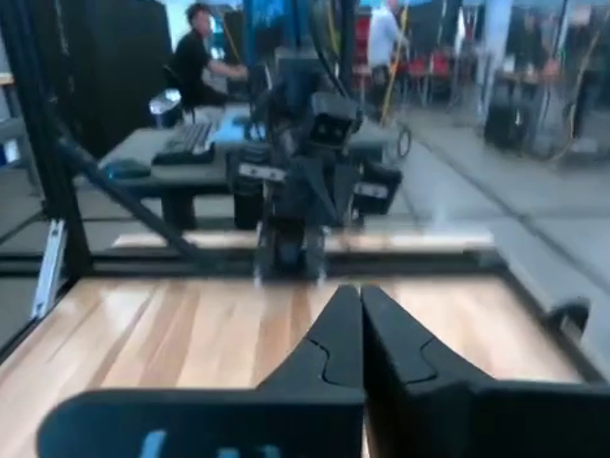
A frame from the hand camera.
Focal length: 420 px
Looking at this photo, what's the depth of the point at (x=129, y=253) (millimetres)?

770 millimetres

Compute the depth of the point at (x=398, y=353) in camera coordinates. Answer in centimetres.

6.9 centimetres

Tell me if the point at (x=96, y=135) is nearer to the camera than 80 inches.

No

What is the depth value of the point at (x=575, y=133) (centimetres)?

460.2 centimetres

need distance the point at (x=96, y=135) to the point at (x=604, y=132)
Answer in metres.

5.147 metres

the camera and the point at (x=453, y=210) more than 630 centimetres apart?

No

